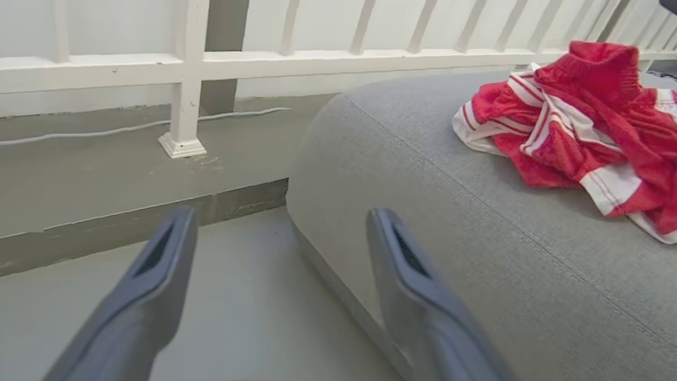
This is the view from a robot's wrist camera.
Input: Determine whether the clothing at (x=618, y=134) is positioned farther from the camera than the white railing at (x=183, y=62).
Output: No
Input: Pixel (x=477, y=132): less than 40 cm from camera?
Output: No
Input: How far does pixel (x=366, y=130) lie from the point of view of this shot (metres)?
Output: 0.56 m
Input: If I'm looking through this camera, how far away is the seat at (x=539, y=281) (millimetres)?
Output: 420 mm
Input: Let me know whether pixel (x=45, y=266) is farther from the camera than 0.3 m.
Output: Yes
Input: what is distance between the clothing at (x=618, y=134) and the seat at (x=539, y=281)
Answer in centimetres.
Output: 17 cm
